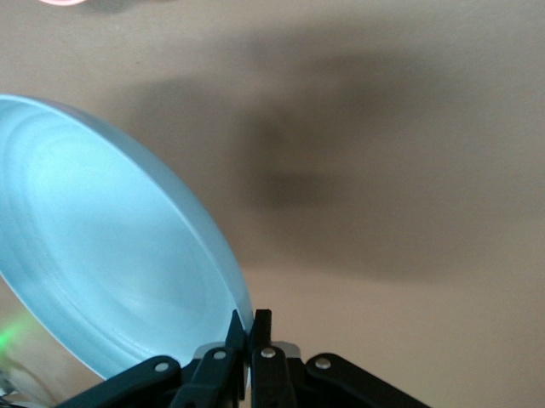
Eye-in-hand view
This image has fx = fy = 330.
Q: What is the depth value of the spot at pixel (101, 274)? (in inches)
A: approximately 7.2 inches
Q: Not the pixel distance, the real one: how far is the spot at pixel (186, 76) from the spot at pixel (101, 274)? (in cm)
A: approximately 18.7 centimeters
